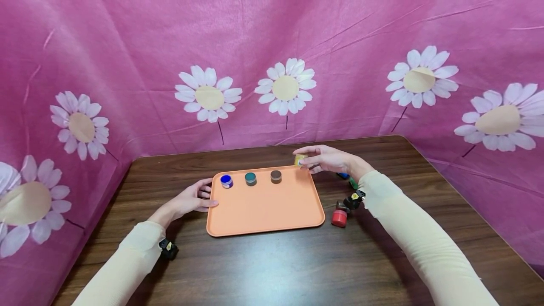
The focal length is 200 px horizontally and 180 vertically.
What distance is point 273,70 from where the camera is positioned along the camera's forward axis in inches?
21.39

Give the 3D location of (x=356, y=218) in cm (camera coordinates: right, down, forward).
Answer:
(23.0, 18.5, 50.5)

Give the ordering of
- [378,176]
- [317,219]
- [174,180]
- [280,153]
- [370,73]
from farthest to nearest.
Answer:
[280,153], [174,180], [370,73], [317,219], [378,176]

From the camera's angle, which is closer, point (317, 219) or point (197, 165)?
point (317, 219)

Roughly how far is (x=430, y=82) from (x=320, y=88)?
0.301 m

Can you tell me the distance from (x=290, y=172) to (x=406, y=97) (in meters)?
0.450

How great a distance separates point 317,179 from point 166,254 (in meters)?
0.446

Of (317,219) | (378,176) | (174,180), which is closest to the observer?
(378,176)

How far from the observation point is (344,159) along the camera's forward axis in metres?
0.472

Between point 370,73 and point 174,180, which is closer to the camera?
point 370,73

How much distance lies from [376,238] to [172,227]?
0.508 metres

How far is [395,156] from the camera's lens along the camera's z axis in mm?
655

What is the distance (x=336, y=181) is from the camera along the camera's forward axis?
1.960 ft

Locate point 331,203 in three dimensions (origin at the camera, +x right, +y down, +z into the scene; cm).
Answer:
(17.6, 15.3, 53.7)

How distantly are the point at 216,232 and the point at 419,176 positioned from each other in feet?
1.999

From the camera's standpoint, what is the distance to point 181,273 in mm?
433

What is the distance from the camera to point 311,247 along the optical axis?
1.517ft

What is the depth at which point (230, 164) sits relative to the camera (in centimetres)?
66.8

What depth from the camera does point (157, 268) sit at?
44.8cm

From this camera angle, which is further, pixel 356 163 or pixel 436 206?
pixel 436 206

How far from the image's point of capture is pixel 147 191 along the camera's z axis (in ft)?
1.955

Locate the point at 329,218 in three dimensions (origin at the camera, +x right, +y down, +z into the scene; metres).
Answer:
(0.157, 0.185, 0.502)

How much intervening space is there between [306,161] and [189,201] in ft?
1.026
